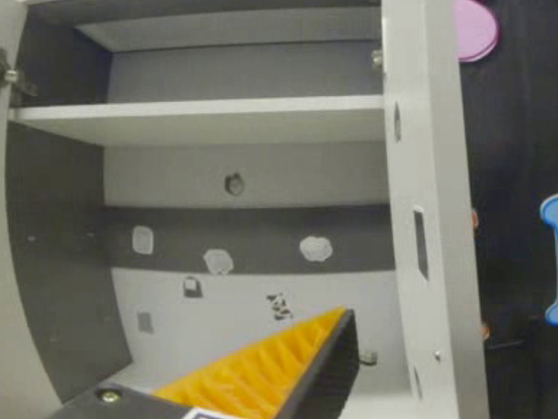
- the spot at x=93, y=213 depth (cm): 72.2
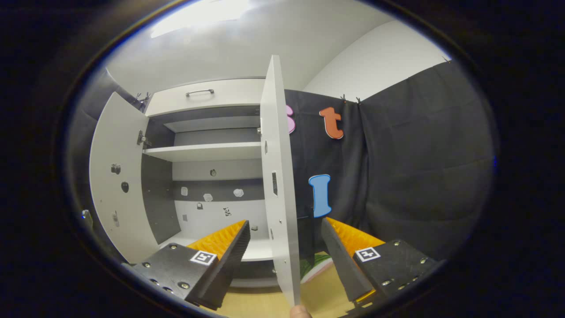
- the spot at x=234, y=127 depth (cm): 65.0
